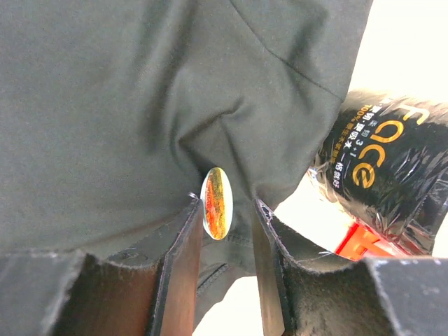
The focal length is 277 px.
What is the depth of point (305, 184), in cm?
21.9
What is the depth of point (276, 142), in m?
0.18
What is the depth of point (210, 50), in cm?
15.9
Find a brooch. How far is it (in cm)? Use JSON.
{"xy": [216, 203], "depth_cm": 17.4}
